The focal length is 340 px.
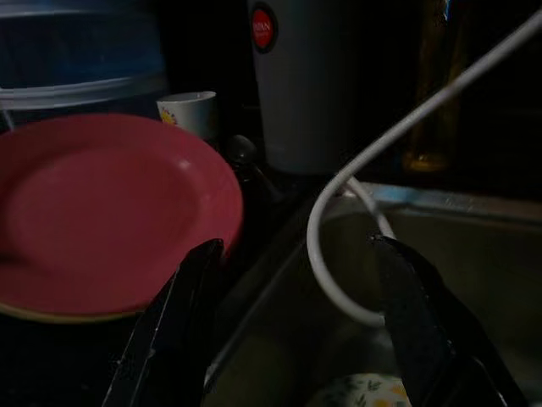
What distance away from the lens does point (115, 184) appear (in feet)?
0.99

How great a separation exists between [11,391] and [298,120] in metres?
0.31

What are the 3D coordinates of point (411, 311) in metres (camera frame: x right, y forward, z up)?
(0.034, 0.083, -0.028)

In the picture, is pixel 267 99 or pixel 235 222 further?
pixel 267 99

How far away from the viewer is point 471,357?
64 mm

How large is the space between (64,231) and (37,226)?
0.02 meters

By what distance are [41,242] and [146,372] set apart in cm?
23.5

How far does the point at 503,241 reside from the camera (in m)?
0.34

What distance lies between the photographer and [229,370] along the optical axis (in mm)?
216

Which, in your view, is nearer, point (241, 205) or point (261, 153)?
point (241, 205)

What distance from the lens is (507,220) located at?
33.3 cm

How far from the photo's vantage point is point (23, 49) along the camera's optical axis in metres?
0.42

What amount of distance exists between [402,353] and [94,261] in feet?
0.73

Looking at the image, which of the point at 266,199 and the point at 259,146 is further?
the point at 259,146

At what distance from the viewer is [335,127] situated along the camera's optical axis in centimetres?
37.3

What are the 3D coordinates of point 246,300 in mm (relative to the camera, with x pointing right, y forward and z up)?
(-18, 247, -74)

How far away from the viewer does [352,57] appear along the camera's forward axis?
0.35 metres

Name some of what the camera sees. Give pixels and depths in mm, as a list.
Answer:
- pink plate (102, 204): 284 mm
